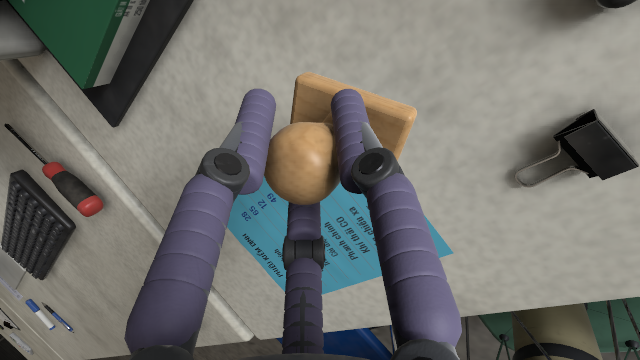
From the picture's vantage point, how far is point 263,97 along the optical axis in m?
0.119

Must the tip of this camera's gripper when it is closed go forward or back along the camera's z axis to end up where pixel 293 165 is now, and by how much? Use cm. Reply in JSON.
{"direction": "back", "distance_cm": 2.5}

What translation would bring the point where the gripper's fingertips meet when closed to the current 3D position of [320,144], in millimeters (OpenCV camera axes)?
(7, 5, -23)

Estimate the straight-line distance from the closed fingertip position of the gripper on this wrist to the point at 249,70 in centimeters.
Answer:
14.3

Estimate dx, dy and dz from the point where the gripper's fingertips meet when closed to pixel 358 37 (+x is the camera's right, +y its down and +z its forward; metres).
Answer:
(0.032, -0.075, 0.067)

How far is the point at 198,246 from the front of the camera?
6.9cm

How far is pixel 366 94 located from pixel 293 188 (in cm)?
6.8

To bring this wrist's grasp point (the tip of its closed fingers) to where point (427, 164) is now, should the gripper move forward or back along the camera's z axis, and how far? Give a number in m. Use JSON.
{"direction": "forward", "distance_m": 0.088}

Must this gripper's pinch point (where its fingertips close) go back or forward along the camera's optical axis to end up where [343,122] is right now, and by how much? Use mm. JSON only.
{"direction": "back", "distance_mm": 19}

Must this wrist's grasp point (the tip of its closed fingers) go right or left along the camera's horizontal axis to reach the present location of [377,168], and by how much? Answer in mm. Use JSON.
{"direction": "right", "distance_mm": 23}

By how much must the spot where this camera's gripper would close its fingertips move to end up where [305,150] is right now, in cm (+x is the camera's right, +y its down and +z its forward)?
(0.2, 0.7, -2.6)

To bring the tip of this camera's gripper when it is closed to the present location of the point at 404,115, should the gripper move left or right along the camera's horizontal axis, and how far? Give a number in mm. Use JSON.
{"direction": "right", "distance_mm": 45}

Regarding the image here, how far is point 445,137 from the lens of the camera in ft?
0.664

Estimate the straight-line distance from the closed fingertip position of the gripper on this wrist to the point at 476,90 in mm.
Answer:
120

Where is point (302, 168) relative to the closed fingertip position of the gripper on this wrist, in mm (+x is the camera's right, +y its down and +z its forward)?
(1, 13, -25)

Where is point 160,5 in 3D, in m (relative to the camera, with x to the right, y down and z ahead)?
(-0.127, -0.138, 0.240)

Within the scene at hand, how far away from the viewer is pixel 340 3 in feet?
0.627

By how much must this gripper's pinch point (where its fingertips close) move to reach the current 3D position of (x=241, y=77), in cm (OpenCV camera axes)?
(-5.8, -6.7, 12.0)
